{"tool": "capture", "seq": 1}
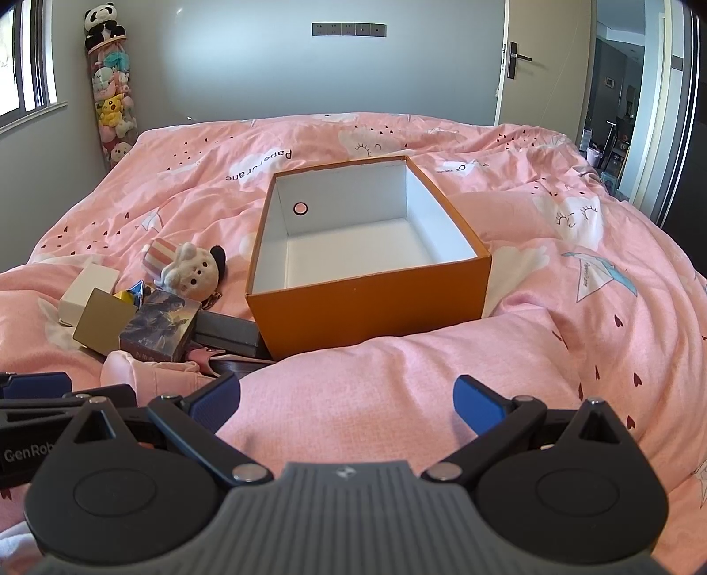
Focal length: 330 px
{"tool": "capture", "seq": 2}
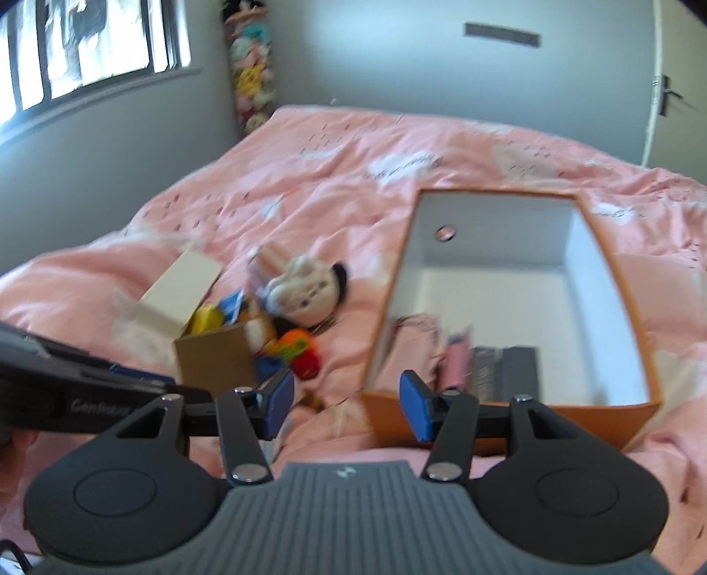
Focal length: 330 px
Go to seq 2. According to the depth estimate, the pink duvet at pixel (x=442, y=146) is six hundred fifty-one millimetres from the camera.
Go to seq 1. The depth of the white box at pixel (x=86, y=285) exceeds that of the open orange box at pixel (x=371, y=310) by fifty-one millimetres.
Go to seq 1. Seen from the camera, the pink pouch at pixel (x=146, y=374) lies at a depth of two hundred eight millimetres.
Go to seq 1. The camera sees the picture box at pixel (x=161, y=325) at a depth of two hundred seventy-nine millimetres.
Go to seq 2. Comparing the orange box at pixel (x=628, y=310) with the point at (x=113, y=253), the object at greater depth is the point at (x=113, y=253).
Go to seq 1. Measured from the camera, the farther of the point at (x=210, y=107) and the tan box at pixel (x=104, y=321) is the point at (x=210, y=107).
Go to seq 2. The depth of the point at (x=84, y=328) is two hundred nine millimetres.
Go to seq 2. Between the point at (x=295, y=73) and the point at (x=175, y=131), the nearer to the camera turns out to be the point at (x=175, y=131).
